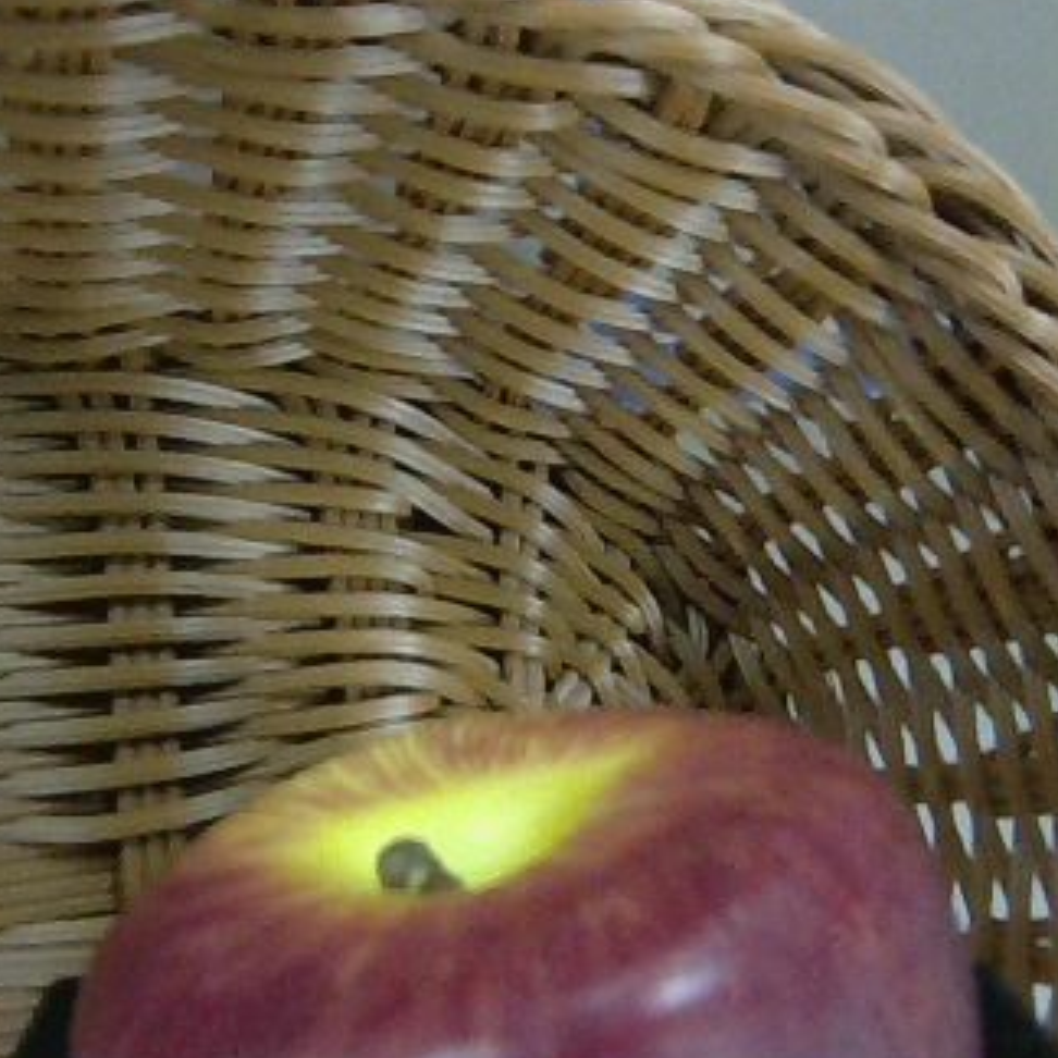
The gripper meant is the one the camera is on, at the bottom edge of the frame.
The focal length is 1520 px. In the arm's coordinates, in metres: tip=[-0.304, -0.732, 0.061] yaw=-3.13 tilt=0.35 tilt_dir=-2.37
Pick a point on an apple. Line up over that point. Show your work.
Apple: at (543, 984)
Spot straight below the gripper: (513, 1023)
Offset right in the image ≈ -0.011 m
Offset up in the image ≈ 0.013 m
Image right, in the arm's axes = (cos(yaw), sin(yaw)) = (cos(-3.13), sin(-3.13)) = (-1.000, -0.012)
Image up, in the arm's axes = (-sin(yaw), cos(yaw)) = (0.012, -1.000)
Move = offset right · image right + offset up · image up = -0.011 · (-1.000, -0.012) + 0.013 · (0.012, -1.000) = (0.011, -0.013) m
Goal = tip + move = (-0.304, -0.732) + (0.011, -0.013) = (-0.293, -0.745) m
Distance to move = √(0.011² + (-0.013)²) = 0.017 m
Lined up already (within 0.02 m)? 0.017 < 0.02, so yes
